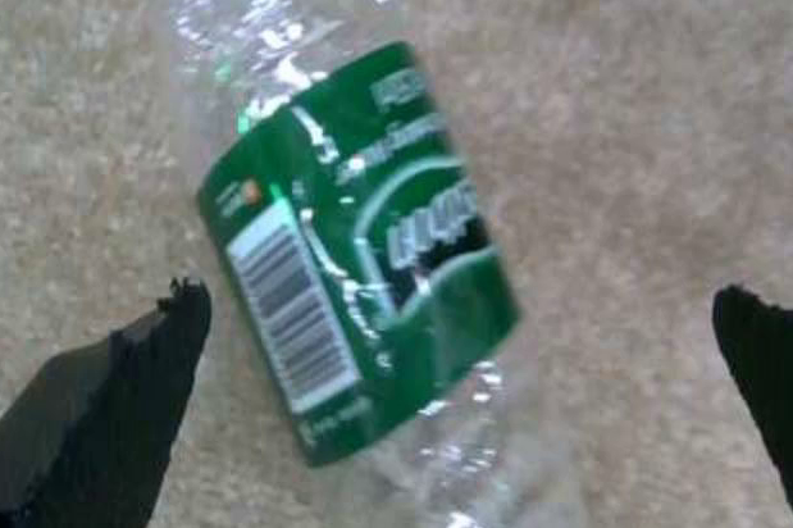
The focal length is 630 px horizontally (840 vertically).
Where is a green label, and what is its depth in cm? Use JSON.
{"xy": [340, 209], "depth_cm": 12.9}
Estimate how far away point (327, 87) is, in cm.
12.9
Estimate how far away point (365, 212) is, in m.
0.130
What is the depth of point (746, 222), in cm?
24.1
